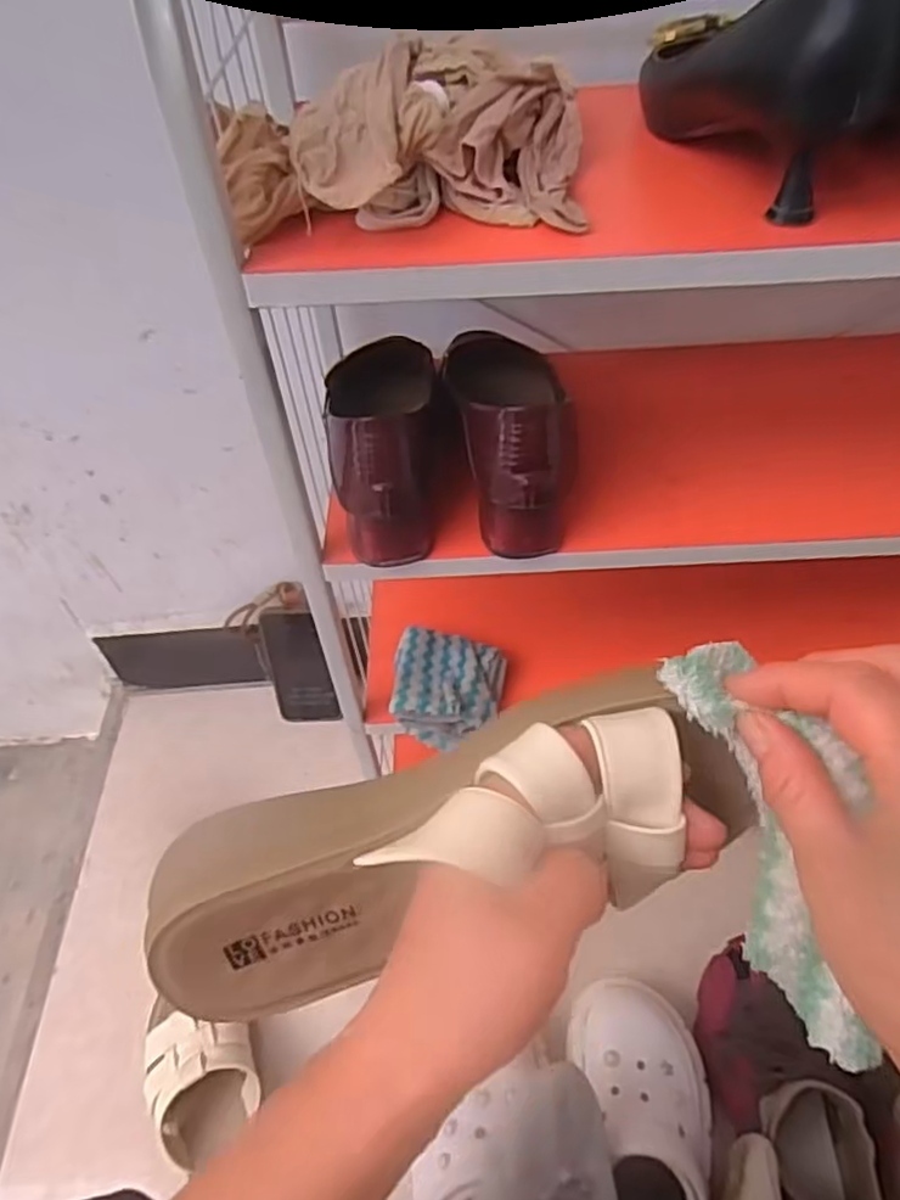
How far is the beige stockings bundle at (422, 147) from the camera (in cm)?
37.7
